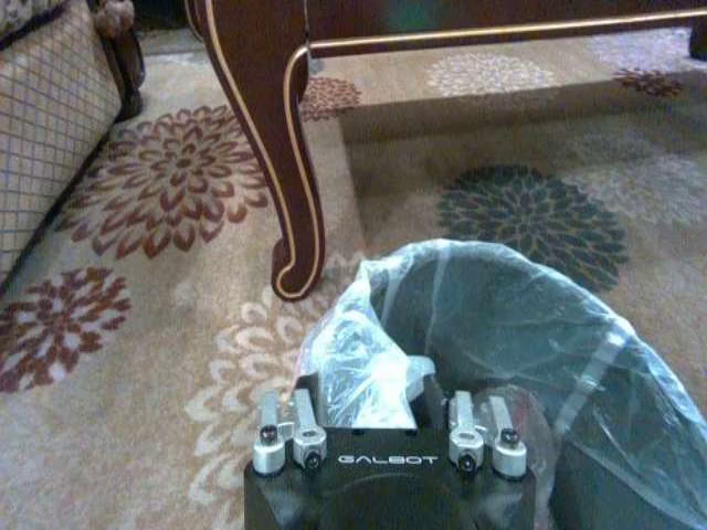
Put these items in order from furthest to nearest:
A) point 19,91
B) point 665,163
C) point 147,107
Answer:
point 147,107, point 665,163, point 19,91

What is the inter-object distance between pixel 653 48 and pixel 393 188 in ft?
4.418

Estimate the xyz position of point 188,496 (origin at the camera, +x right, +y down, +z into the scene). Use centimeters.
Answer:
(-21.1, 21.7, 44.9)

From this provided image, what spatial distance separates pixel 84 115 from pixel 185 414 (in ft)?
2.284

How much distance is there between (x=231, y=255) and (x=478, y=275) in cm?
57.3

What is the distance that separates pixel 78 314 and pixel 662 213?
1184 mm

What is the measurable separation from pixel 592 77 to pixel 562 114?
11.91 inches

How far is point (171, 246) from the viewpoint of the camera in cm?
74.5

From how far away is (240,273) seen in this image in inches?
27.37

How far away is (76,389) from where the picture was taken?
54.5cm

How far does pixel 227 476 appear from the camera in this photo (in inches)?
18.22

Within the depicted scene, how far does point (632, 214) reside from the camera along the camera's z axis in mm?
780

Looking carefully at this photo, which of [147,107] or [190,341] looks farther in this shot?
[147,107]

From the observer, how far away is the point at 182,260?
0.722 metres

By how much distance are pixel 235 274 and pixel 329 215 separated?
22.3 centimetres

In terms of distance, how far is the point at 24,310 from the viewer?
64.3cm

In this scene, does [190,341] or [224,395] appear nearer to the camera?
[224,395]

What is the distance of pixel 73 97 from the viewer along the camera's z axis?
0.833 meters

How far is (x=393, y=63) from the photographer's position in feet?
4.535

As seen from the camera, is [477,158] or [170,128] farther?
[170,128]

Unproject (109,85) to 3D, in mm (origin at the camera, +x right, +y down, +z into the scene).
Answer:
(-672, -371, 978)

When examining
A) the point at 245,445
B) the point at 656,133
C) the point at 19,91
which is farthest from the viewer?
the point at 656,133

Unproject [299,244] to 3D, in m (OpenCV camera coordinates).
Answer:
(-0.092, -0.028, 0.589)
